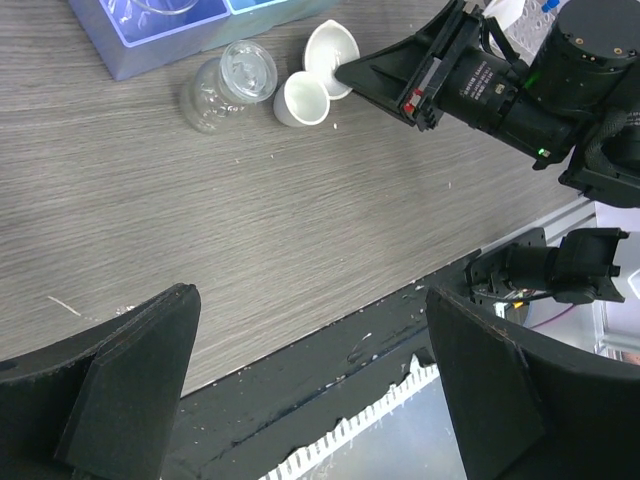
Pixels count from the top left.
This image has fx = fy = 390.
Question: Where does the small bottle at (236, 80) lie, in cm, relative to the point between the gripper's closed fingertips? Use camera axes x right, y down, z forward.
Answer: -4.9, -11.8, 9.3

